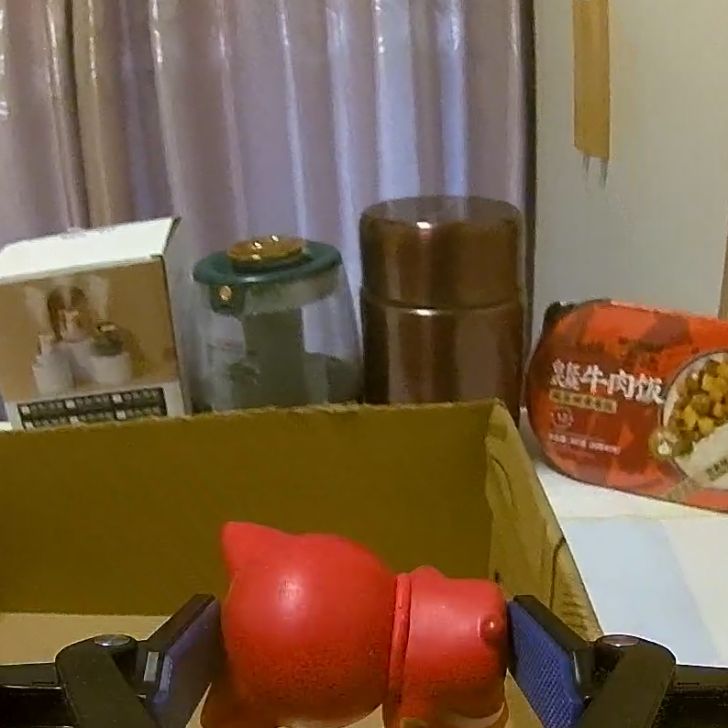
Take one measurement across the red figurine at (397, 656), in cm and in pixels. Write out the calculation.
Real size ≈ 5.4 cm
Edge pixels: (222, 632), (504, 672)
Size in the image = sqrt((504 - 222)^2 + (672 - 632)^2) = 285 px
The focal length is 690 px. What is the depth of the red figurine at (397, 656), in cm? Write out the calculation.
Depth = focal length * real size / size in the image = 690 * 5.4 / 285 = 13.1 cm
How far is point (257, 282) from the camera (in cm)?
42.0
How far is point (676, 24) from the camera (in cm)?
51.4
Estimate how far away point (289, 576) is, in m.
0.126
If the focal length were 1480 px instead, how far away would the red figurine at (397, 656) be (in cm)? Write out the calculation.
Depth = focal length * real size / size in the image = 1480 * 5.4 / 285 = 28.0 cm
